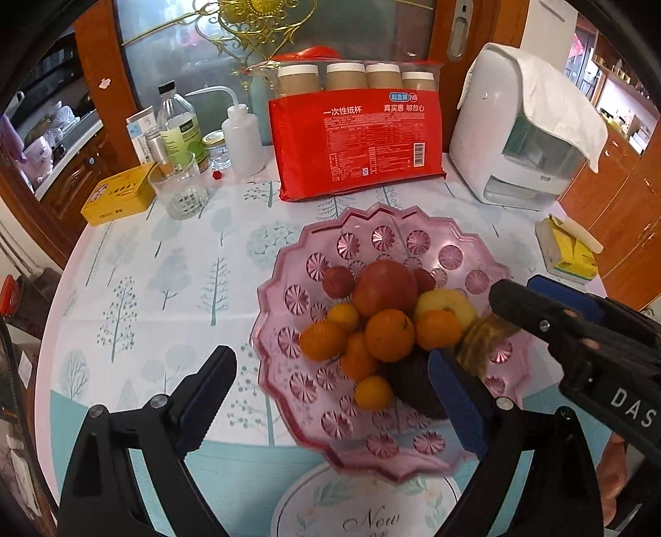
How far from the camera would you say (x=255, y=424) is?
220 millimetres

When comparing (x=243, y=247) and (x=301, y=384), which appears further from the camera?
(x=243, y=247)

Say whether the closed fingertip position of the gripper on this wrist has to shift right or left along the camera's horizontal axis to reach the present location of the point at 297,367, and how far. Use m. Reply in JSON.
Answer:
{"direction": "left", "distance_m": 0.027}

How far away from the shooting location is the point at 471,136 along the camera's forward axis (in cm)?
34.3

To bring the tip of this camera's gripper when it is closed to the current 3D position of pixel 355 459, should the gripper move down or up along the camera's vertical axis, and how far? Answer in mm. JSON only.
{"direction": "down", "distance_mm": 97}

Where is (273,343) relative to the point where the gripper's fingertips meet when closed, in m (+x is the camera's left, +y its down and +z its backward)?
(0.046, 0.018, -0.073)

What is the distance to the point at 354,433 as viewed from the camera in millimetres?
182

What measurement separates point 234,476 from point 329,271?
0.24 m

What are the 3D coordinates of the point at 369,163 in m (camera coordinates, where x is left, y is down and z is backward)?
(-0.060, -0.169, -0.340)

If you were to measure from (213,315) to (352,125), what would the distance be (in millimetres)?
302

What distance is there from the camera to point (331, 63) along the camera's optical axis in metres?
0.25

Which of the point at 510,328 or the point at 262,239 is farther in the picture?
the point at 262,239

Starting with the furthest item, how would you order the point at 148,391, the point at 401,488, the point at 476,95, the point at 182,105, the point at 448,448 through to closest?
the point at 182,105, the point at 476,95, the point at 148,391, the point at 401,488, the point at 448,448

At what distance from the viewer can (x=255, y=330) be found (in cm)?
19.8

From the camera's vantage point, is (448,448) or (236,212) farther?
(236,212)

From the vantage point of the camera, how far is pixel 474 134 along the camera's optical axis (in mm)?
330

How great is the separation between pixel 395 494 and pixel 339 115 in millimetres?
447

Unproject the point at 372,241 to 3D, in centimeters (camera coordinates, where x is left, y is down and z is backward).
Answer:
(-5.0, -4.4, -28.5)

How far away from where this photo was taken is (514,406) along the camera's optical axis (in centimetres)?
6.3

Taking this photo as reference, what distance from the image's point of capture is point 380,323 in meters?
0.20

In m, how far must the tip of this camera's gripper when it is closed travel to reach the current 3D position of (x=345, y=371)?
0.11

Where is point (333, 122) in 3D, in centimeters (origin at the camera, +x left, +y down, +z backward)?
(-0.6, -20.7, -28.8)

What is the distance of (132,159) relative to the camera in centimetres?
40.8

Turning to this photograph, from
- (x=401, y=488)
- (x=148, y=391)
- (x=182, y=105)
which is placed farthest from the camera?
(x=182, y=105)

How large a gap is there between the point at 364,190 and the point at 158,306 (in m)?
0.35

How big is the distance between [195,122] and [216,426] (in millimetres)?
468

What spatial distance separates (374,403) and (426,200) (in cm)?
33.0
